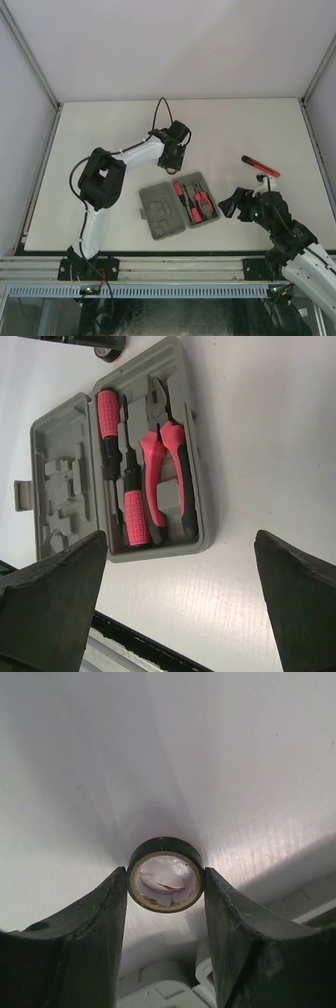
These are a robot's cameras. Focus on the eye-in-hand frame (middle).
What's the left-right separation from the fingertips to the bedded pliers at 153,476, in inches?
Left 1.0 inches
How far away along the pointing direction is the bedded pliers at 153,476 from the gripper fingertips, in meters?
0.102 meters
